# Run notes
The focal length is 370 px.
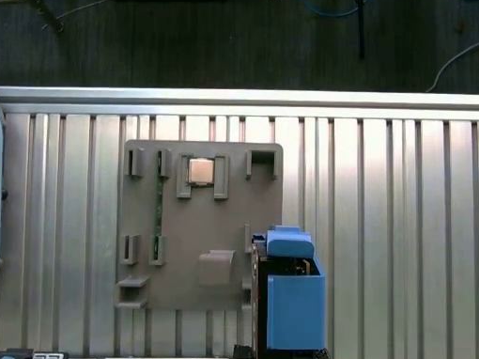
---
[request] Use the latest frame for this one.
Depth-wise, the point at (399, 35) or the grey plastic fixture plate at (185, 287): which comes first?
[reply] the grey plastic fixture plate at (185, 287)
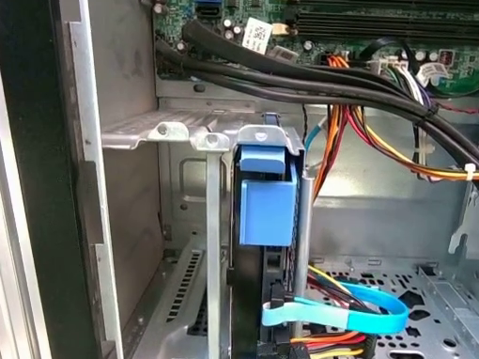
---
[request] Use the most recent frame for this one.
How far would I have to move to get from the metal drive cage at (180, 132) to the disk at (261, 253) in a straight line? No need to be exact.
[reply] 0.06 m
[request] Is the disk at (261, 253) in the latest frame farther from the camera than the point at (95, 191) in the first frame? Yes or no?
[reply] no
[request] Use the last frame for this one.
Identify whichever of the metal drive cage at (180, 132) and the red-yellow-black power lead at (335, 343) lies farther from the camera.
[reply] the red-yellow-black power lead
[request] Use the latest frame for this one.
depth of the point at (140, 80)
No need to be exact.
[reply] 0.25 m
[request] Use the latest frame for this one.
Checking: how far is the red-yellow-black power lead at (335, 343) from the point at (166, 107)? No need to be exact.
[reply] 0.20 m
